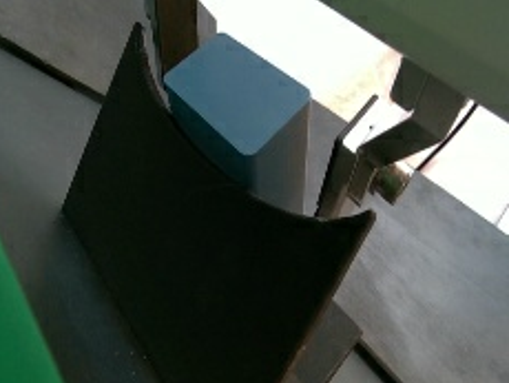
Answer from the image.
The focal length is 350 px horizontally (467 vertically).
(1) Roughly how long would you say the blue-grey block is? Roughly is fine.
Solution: approximately 2 in
